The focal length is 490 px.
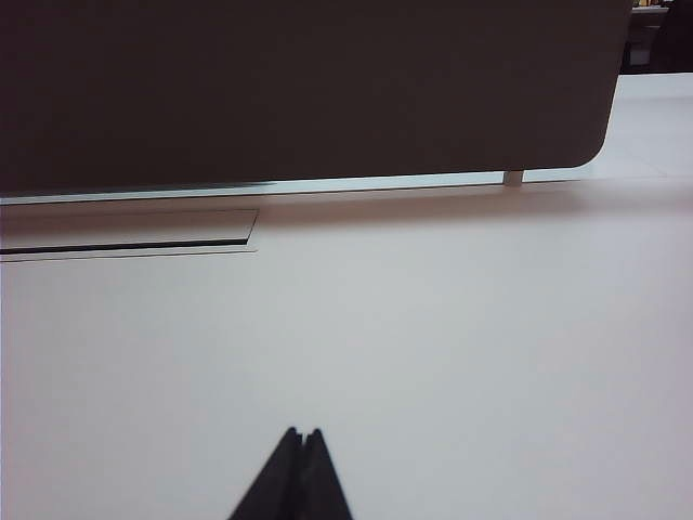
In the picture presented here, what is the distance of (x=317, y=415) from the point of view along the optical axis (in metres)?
0.30

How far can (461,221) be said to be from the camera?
0.55 meters

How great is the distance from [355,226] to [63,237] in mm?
318

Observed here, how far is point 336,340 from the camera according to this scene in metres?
0.37

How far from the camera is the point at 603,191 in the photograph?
0.61m

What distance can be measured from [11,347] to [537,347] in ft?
1.28

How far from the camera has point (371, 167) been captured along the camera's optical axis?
0.58 meters

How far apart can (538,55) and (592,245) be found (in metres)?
0.20

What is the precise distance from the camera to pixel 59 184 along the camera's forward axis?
0.59 metres

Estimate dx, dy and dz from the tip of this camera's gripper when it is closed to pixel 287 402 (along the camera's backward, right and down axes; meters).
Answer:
(-0.219, -0.033, 0.055)

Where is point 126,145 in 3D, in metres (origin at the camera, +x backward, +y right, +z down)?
(-0.561, -0.257, -0.128)

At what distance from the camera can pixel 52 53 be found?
502mm

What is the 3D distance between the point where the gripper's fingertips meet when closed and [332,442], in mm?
202

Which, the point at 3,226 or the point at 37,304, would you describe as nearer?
the point at 37,304

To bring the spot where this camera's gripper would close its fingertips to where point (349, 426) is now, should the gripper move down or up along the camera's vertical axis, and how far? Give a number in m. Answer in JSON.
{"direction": "down", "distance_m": 0.063}

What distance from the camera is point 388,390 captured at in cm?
32.1

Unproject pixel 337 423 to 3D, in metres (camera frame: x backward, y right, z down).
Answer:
(-0.299, -0.009, 0.100)

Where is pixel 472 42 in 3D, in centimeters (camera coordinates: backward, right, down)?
(-50.5, 12.2, -22.0)

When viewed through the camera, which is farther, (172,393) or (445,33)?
(445,33)

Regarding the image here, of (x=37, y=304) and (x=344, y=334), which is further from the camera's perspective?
(x=37, y=304)

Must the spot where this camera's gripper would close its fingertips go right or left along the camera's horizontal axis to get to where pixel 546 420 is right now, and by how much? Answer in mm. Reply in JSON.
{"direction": "right", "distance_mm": 125}

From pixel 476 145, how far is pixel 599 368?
31.4cm

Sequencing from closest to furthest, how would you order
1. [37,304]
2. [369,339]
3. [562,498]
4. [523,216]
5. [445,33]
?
[562,498]
[369,339]
[37,304]
[445,33]
[523,216]

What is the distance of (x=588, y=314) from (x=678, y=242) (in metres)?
0.18

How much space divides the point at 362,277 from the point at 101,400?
0.23 metres

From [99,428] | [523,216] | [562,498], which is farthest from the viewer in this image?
[523,216]

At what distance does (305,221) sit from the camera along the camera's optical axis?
1.831ft
